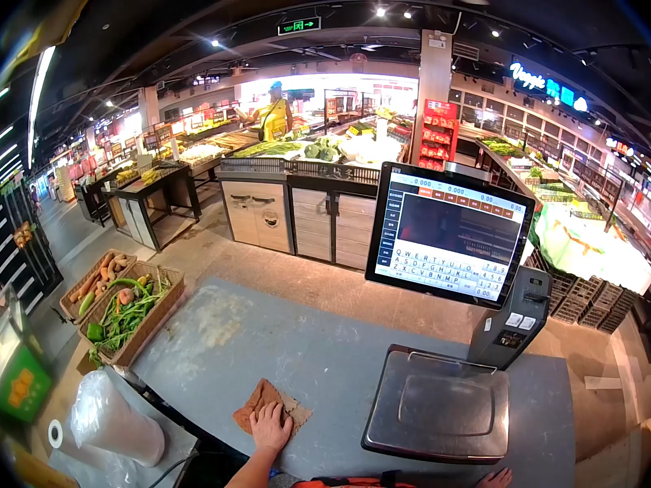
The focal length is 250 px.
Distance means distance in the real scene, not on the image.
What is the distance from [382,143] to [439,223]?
1286 millimetres

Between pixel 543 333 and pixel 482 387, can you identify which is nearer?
pixel 482 387

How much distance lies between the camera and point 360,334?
0.76 meters

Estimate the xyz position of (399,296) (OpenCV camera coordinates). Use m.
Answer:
(0.568, 0.398, 1.836)

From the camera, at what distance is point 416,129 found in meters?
3.08

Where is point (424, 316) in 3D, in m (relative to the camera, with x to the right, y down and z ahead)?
(0.718, 0.518, 1.661)

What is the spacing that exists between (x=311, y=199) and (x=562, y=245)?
1880 mm

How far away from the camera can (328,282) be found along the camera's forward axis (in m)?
1.97

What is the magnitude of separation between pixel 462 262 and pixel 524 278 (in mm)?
172

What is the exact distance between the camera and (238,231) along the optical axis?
93.57 inches

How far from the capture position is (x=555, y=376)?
0.49m

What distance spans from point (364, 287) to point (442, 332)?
68.6 cm

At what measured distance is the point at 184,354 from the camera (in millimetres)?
657

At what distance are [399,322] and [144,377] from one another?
1542mm

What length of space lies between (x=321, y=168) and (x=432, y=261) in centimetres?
138.4

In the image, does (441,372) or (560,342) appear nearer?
(441,372)

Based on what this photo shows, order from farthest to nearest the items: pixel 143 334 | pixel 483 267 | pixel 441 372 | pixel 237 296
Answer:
pixel 237 296
pixel 143 334
pixel 441 372
pixel 483 267

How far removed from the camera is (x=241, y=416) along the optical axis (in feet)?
1.61

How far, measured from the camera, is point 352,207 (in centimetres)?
181.1

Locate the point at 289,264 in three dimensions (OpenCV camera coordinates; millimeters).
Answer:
(-313, 173, 2140)

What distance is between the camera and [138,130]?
6840 mm

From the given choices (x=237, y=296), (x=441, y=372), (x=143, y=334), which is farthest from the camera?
(x=237, y=296)

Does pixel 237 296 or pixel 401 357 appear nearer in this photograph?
pixel 401 357
